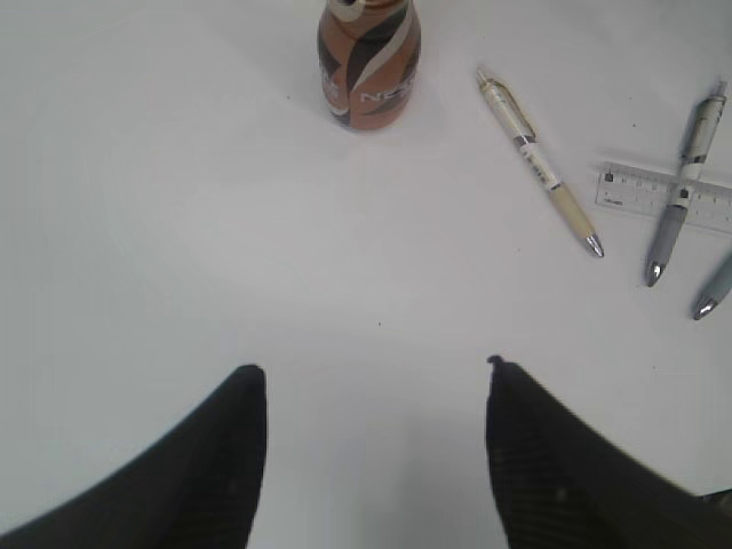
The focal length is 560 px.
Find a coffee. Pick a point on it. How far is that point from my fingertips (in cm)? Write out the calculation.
Where the fingertips would meet: pixel (378, 404), depth ≈ 12.0 cm
Coffee: pixel (368, 61), depth ≈ 28.3 cm
Forward = object depth - fingertip depth = 28.3 - 12.0 = 16.3 cm
Right of the fingertips ≈ -0.2 cm
Down from the fingertips ≈ -13.0 cm
Total distance = √(forward² + right² + down²) = √(16.3² + (-0.2)² + (-13.0)²) = 20.9 cm
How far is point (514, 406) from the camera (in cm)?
10.0
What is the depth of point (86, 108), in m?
0.371
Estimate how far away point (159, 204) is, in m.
0.367
